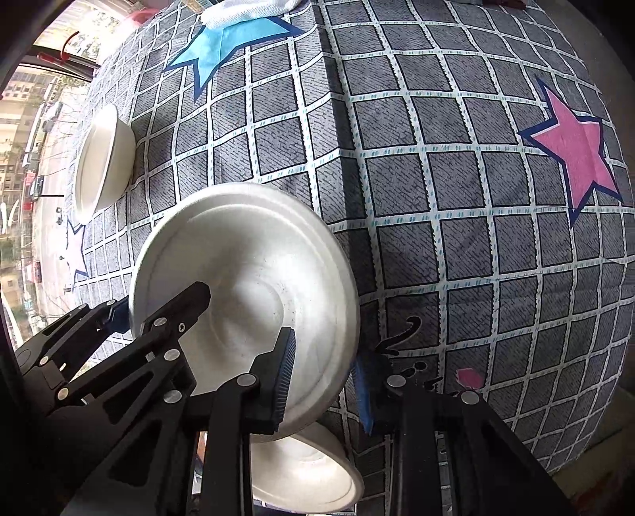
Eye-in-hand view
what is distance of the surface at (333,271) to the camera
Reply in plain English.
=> I'd estimate 0.107 meters.
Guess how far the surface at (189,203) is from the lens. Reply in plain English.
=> Close to 0.120 meters.
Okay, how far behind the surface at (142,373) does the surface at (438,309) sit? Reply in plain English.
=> 0.082 meters more distance.
